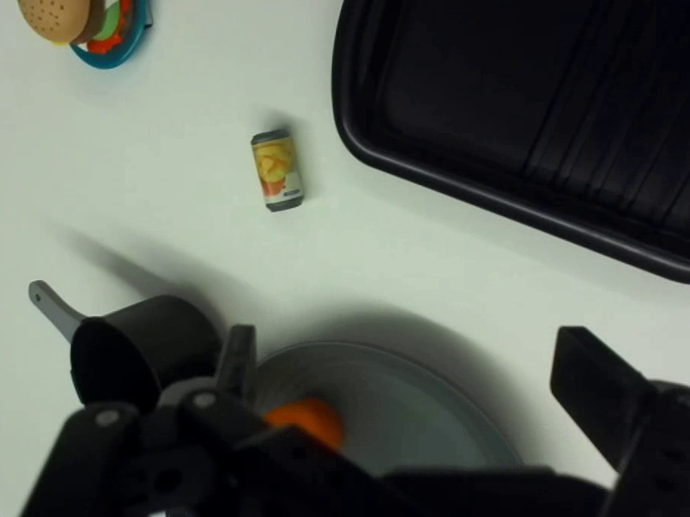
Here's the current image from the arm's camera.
- Guess the length of the small can.
- It's about 5.3 cm long.
- I'd like to know the width of the small can.
- About 2.6 cm, judging by the image.
- What distance is the small can from the camera at?
- It's 37.2 cm away.
